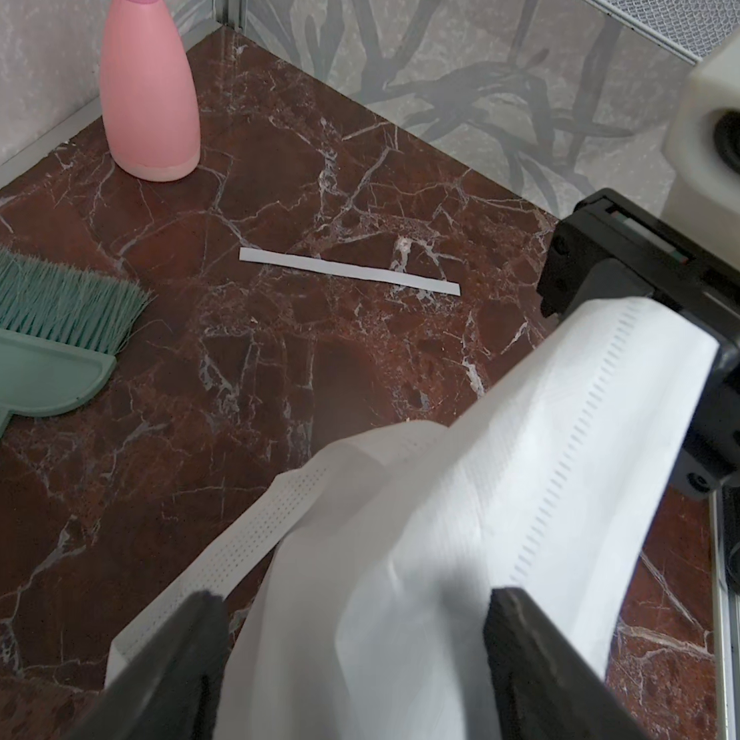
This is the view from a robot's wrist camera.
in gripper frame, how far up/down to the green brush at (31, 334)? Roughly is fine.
Down: 0.05 metres

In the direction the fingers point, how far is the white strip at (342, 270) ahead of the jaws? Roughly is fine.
~0.38 metres

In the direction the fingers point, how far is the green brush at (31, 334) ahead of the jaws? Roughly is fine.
~0.24 metres

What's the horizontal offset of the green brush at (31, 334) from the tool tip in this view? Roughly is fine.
Left: 0.24 metres

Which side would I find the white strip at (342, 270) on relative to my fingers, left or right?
Left

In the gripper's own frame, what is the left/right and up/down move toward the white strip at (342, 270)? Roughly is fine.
Left: 0.01 metres and down: 0.04 metres

